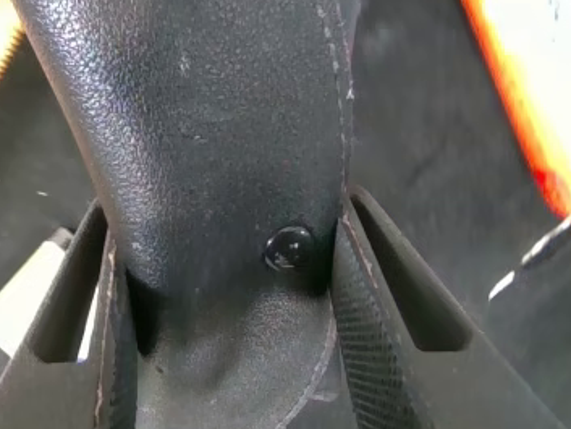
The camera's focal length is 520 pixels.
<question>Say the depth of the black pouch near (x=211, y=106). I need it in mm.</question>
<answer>83</answer>
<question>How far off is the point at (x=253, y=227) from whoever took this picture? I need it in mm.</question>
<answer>99</answer>
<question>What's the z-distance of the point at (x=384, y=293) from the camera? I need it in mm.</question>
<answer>91</answer>
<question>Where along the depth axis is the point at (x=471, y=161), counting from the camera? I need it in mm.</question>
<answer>214</answer>
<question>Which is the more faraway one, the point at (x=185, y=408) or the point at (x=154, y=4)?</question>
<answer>point at (x=185, y=408)</answer>
